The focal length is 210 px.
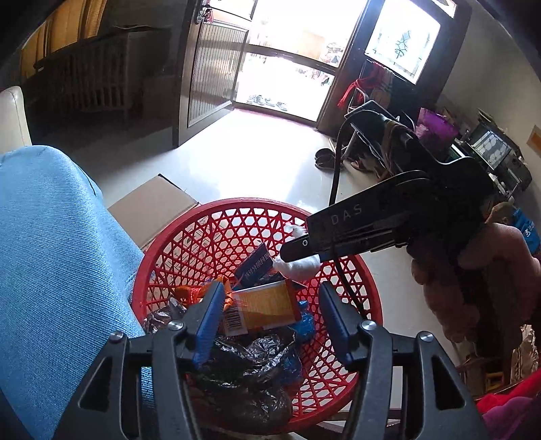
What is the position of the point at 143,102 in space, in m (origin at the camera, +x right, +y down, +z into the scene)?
(-1.078, -1.109, 1.257)

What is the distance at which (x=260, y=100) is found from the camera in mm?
2012

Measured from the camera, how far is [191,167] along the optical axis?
112.1cm

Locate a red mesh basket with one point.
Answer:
(236, 203)

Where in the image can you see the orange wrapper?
(189, 291)

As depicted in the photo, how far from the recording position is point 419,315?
33.43 inches

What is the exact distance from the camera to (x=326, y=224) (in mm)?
124

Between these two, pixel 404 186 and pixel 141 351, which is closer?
pixel 141 351

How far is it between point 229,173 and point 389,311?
1.14 meters

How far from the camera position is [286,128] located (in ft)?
5.86

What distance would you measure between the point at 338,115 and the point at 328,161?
2.534 feet

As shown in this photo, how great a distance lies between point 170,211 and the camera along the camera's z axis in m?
0.35

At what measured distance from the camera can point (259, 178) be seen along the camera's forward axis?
3.927ft

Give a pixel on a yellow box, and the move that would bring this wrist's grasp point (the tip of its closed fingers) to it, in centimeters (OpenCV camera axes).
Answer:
[267,308], offset (-0.2, 3.9, 6.4)

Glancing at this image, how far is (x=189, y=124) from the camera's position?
1202 mm

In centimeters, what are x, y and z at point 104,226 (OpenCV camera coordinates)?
(-15.2, -0.6, 14.6)

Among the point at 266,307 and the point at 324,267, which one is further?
the point at 324,267

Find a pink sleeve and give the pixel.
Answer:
(514, 417)

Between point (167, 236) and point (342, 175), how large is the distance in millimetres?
1512

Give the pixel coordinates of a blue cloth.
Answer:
(50, 254)

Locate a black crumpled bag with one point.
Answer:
(243, 365)

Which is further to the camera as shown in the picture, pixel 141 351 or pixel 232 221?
pixel 232 221

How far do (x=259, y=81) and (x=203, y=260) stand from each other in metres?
2.29
